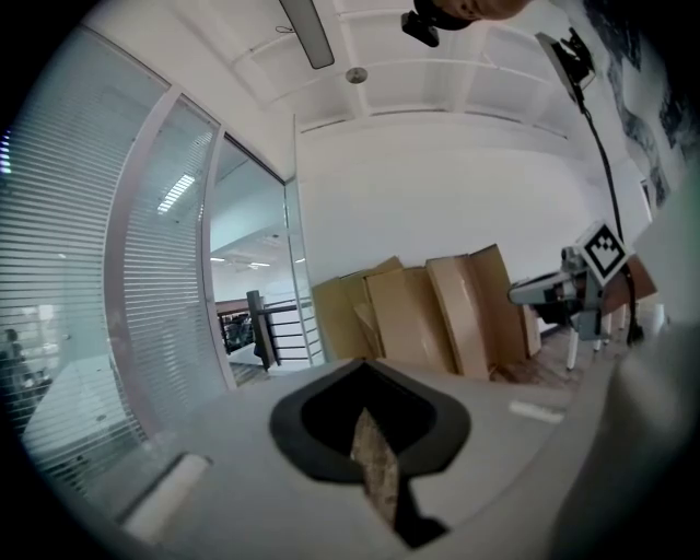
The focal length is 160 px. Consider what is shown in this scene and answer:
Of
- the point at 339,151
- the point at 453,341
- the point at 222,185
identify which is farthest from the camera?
the point at 222,185

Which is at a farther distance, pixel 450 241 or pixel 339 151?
pixel 339 151

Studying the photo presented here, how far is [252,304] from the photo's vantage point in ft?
6.63

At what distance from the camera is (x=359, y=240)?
1.58 m

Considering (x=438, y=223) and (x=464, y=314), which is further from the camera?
(x=438, y=223)

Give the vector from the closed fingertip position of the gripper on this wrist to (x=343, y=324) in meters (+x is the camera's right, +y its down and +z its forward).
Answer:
(-0.098, 0.346, 1.259)

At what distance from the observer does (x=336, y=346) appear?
4.444 ft

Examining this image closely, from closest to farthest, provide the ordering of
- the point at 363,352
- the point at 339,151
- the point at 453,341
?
1. the point at 453,341
2. the point at 363,352
3. the point at 339,151

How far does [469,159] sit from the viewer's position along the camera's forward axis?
4.599 feet

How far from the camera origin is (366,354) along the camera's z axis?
4.299ft

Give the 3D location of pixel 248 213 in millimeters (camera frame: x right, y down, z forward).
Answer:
(-1564, -946, 2108)

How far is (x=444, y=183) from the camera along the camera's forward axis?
1451 mm

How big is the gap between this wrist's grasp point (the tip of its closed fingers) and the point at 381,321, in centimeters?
113.6

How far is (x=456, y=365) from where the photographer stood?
1.05 metres

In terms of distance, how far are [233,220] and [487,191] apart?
11.172 ft

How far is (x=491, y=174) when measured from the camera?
1.35 m

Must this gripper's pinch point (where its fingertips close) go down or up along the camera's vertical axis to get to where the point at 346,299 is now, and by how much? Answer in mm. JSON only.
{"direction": "down", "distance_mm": 132}

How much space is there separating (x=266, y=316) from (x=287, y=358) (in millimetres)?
652

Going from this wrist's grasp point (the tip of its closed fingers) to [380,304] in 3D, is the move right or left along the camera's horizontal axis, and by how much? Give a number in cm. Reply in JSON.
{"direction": "right", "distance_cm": 18.8}

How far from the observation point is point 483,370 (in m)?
1.03

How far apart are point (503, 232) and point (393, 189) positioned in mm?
1232

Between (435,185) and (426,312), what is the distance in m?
1.28

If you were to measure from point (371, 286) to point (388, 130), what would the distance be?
197.9cm

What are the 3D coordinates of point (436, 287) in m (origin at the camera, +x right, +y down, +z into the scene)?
(0.621, 0.072, 1.166)

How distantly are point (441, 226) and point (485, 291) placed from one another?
74.0 centimetres

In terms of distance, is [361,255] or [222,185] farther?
[222,185]

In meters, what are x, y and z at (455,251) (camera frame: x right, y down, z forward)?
(0.957, -0.252, 1.411)
